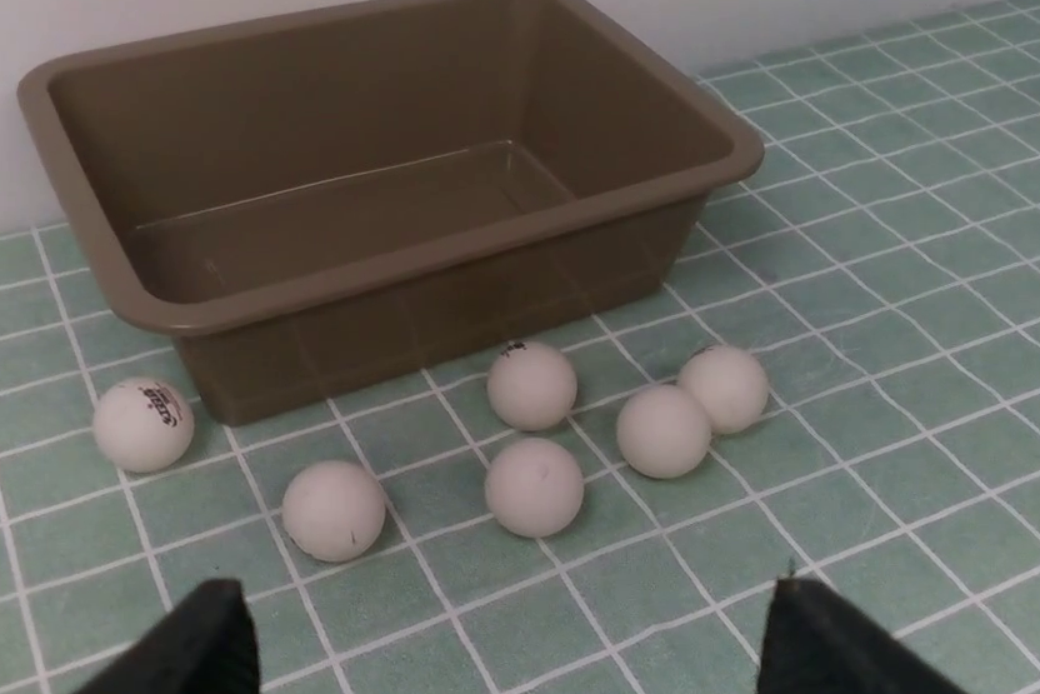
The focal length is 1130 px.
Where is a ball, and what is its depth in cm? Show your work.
Position in the image: (143, 422)
Endpoints: (93, 425), (193, 425)
Apparent size = 193 - 93 = 100 px
True size ~ 4.0 cm
Distance from the camera = focal length * true size / apparent size = 1130 * 4.0 / 100 = 45.2 cm
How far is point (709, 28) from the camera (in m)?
0.75
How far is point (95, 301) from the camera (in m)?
0.56
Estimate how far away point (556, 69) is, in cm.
64.2
